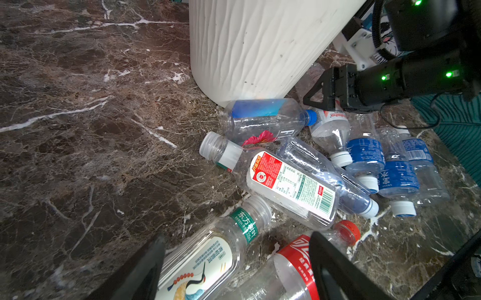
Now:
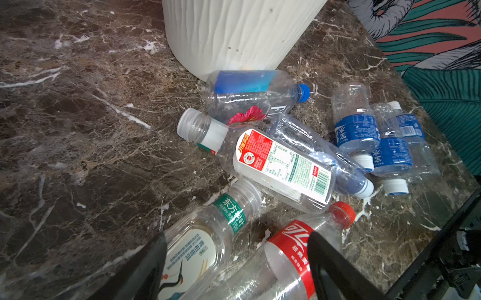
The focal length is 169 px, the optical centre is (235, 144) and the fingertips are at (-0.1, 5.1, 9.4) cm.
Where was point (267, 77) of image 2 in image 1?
[277, 103]
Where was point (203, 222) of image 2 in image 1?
[220, 231]
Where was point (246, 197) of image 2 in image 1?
[258, 211]
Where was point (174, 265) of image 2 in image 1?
[198, 266]
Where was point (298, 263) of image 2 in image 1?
[304, 273]
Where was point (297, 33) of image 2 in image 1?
[303, 70]
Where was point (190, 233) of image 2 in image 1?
[211, 240]
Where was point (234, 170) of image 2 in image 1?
[247, 186]
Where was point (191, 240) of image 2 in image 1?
[212, 245]
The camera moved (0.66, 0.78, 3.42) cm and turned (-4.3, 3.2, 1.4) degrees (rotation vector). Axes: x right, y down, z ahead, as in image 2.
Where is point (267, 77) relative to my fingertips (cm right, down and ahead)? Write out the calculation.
Match in image 1: (277, 103)
Lens distortion: small, but non-square pixels can throw off triangulation
Depth ≈ 25.1 cm
Right of the camera ≈ 4.7 cm
Down from the camera ≈ -9.4 cm
Offset = (right, down, depth) - fingertips = (4.7, -9.4, 25.1) - (-0.1, 5.1, 9.4) = (4.8, -14.5, 15.7) cm
Between the fingers? no
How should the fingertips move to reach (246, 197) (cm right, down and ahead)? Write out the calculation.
Match in image 1: (258, 211)
Lens distortion: small
Without the rotation = (258, 211) rotated by (4.3, -3.2, -1.4) degrees = (249, 196)
Parallax in x = 249 - 246 = 3 px, too small to triangulate
Depth ≈ 19.0 cm
Right of the camera ≈ 1.1 cm
Down from the camera ≈ 5.6 cm
Offset = (right, down, depth) - fingertips = (1.1, 5.6, 19.0) - (-0.1, 5.1, 9.4) = (1.2, 0.5, 9.6) cm
Between the fingers? no
